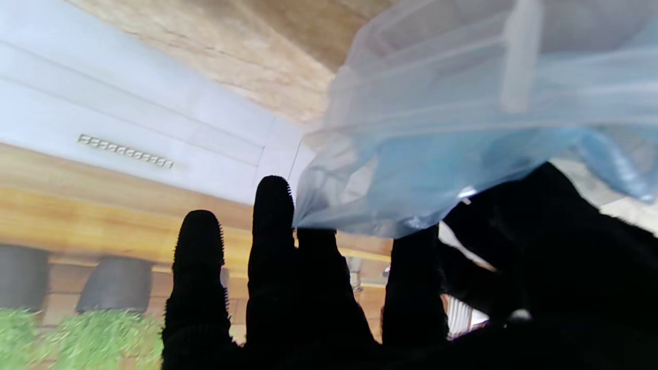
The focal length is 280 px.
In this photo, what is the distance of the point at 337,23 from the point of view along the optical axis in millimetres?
154

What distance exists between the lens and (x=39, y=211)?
0.797 feet

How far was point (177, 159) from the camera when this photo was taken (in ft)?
1.010

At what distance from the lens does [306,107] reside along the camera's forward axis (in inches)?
10.94

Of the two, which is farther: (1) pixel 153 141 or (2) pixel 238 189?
(2) pixel 238 189

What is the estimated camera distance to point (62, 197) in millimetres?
253

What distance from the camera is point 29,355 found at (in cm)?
23.2

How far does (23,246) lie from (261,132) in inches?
9.60

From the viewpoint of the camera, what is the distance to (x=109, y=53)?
251 mm

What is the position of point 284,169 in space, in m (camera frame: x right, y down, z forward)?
(-0.062, -0.021, 0.394)

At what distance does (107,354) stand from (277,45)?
0.322 m

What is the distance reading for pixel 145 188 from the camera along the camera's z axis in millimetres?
294

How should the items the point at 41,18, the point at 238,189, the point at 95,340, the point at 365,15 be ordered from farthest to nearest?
1. the point at 238,189
2. the point at 95,340
3. the point at 41,18
4. the point at 365,15

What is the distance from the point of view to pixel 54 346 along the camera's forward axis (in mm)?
243

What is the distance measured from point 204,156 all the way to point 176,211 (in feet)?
0.228

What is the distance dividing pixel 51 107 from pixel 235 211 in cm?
20.0

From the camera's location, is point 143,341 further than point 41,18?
Yes

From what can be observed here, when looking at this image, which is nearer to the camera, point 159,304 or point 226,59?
point 226,59

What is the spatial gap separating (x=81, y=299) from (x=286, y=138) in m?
0.271

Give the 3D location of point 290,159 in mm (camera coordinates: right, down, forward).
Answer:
(-53, -36, 396)

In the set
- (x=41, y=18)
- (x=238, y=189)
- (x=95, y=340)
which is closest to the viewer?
(x=41, y=18)

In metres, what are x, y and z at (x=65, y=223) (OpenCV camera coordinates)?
(-0.241, 0.036, 0.254)

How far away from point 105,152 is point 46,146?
0.138ft
